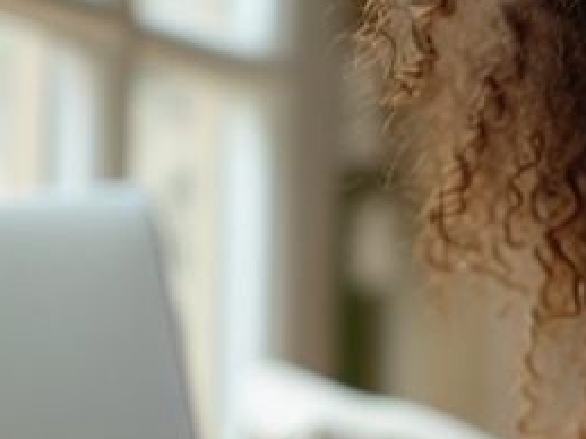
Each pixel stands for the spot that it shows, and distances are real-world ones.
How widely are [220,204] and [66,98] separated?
47cm

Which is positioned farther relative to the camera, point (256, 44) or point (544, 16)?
point (256, 44)

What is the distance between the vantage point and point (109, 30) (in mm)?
2209

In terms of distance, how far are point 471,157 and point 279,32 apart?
107 cm

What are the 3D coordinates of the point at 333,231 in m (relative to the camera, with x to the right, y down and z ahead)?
(0.04, 0.01, 2.81)

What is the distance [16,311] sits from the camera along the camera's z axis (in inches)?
41.0

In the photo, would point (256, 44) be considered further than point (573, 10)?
Yes

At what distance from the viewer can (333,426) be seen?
2039mm

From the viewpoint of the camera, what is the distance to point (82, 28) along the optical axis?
217 centimetres

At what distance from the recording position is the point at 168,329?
106cm

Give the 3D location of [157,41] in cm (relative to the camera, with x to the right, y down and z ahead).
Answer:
(-12, -16, 237)

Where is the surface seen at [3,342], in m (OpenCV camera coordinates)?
(-0.11, 0.05, 1.04)

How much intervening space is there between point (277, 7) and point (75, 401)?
167cm

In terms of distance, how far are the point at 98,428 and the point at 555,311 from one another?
67cm

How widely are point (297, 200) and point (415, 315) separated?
33 cm

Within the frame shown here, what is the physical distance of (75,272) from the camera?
41.3 inches

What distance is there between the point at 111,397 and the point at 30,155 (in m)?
1.09

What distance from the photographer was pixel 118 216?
1062 millimetres

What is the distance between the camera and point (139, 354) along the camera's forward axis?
1.06 meters

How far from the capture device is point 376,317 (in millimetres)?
3018
